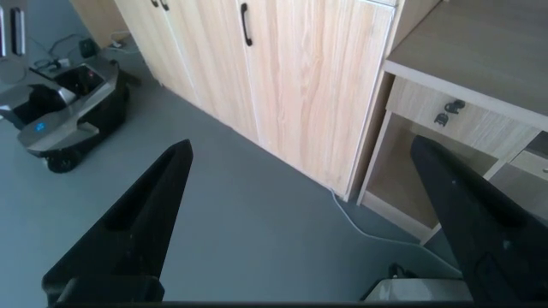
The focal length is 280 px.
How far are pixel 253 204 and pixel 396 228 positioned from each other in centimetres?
55.2

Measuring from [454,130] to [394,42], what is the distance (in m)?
0.237

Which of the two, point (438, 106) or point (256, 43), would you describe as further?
point (256, 43)

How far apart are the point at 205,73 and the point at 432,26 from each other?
0.763 m

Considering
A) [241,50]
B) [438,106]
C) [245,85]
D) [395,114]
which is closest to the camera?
[438,106]

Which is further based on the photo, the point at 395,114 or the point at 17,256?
the point at 17,256

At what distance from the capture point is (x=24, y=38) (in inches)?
42.02

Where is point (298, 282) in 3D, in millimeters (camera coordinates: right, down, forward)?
(68, 428, 963)

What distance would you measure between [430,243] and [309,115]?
0.651 m

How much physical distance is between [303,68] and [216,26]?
32.4 cm

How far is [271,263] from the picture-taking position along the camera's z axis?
99.7 cm

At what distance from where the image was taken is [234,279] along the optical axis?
3.170ft

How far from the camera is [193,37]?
983mm

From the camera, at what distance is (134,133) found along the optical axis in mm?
1359

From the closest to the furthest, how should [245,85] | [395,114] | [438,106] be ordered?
[438,106] < [395,114] < [245,85]

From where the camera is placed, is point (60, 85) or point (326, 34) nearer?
point (326, 34)

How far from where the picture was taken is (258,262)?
1.001 metres

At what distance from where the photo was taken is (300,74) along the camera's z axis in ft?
2.589

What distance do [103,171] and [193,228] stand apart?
1.683 feet

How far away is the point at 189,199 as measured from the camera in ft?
3.752

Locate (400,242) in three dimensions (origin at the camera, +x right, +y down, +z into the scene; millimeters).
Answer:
(445, 316, 1043)

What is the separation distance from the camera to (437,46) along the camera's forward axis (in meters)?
0.636

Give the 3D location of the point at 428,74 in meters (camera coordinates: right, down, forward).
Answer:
(0.304, -0.166, 0.580)
